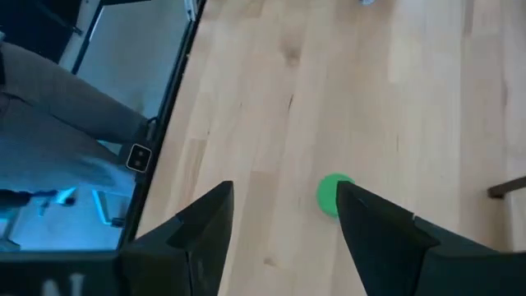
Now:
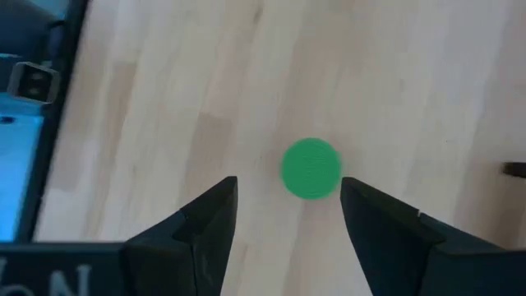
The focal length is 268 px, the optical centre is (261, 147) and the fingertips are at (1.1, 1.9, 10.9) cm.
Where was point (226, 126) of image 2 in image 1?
[272, 176]
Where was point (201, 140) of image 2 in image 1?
[254, 189]
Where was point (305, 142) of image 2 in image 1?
[331, 176]
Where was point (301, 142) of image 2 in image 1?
[328, 177]
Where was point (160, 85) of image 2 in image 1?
[223, 153]
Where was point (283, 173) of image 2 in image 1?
[319, 203]
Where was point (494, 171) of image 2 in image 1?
[482, 196]
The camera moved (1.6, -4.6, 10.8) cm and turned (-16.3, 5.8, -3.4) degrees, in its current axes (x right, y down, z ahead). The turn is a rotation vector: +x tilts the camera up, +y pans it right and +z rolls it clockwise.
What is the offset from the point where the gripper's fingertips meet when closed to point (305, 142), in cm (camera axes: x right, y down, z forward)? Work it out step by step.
In image 1: (331, 176)
Lens distortion: small
Without the rotation = (331, 176) rotated by (16.3, -5.8, 3.4) degrees = (303, 103)
Disparity in y = 103 - 142 = -39 px
Pixels from centre = 103 - 147 = -44 px
Depth = (focal length × move down - pixels from centre × move ahead) / disparity = (268 × (-4.6) - (-44) × 10.8) / (-39) = (-1232.8 - (-475.2)) / (-39) = -757.6 / (-39) = 19.4 cm
Right of the camera = (x - centre x) × depth / focal length = (305 - 261) × 19.4 / 268 = 3.2 cm
Down from the camera = (y - centre y) × depth / focal length = (142 - 147) × 19.4 / 268 = -0.4 cm
Offset = (right, down, depth) - fingertips = (3.2, -0.4, 19.4) - (1.1, 1.9, 10.9) = (2.1, -2.3, 8.5) cm
Between the fingers? no
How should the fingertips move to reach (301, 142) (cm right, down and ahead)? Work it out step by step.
In image 1: (328, 177)
Lens distortion: small
Without the rotation = (328, 177) rotated by (16.3, -5.8, 3.4) degrees = (300, 103)
Disparity in y = 103 - 142 = -39 px
Pixels from centre = 103 - 147 = -44 px
Depth = (focal length × move down - pixels from centre × move ahead) / disparity = (268 × (-4.6) - (-44) × 10.8) / (-39) = (-1232.8 - (-475.2)) / (-39) = -757.6 / (-39) = 19.4 cm
Right of the camera = (x - centre x) × depth / focal length = (301 - 261) × 19.4 / 268 = 2.9 cm
Down from the camera = (y - centre y) × depth / focal length = (142 - 147) × 19.4 / 268 = -0.4 cm
Offset = (right, down, depth) - fingertips = (2.9, -0.4, 19.4) - (1.1, 1.9, 10.9) = (1.8, -2.3, 8.5) cm
Between the fingers? no
